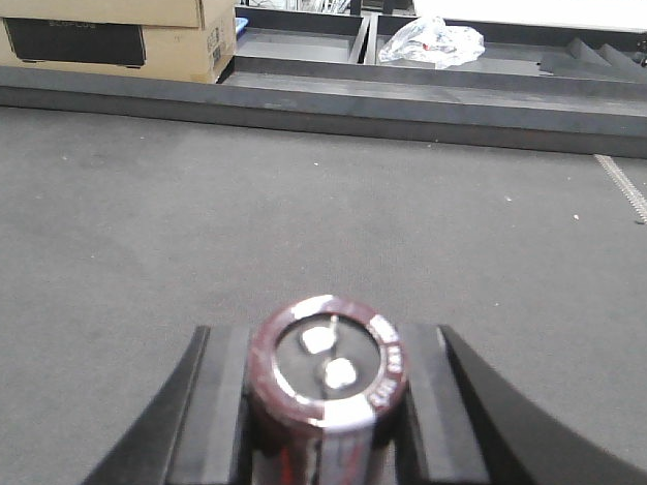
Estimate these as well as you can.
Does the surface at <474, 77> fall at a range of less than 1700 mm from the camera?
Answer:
yes
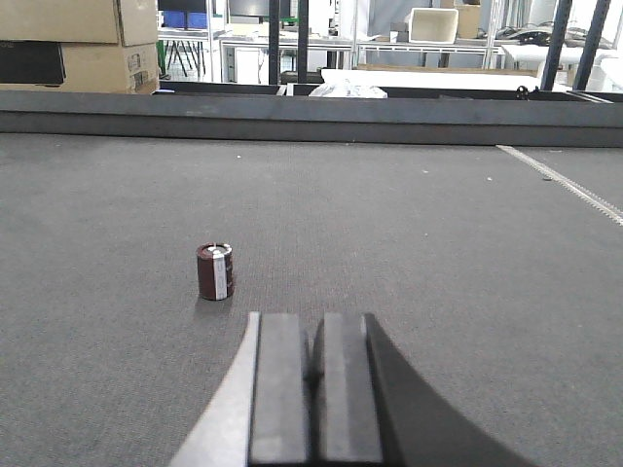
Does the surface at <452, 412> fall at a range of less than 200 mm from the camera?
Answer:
yes
